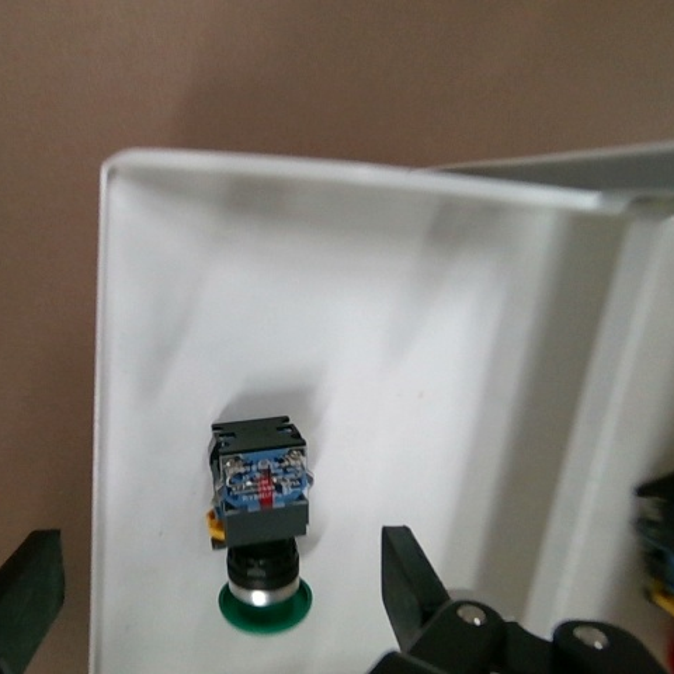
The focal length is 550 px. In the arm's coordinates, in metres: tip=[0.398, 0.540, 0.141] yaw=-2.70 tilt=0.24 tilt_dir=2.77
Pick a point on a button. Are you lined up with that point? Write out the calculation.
Button: pixel (263, 525)
Where the gripper would land: (211, 480)
Gap right in the picture ≈ 0.016 m
Gap up in the picture ≈ -0.013 m
Picture right, in the arm's axes = (cos(yaw), sin(yaw)) = (cos(-2.70), sin(-2.70)) = (-0.904, -0.427)
Picture up, in the arm's axes = (-sin(yaw), cos(yaw)) = (0.427, -0.904)
Move = gap right * picture right + gap up * picture up = 0.016 * (-0.904, -0.427) + (-0.013) * (0.427, -0.904) = (-0.020, 0.005) m
Goal = tip + move = (0.398, 0.540) + (-0.020, 0.005) = (0.378, 0.545) m
Length of the move = sqrt((-0.020)^2 + 0.005^2) = 0.021 m
Lined up (within 0.02 m)? 0.021 >= 0.02, so no
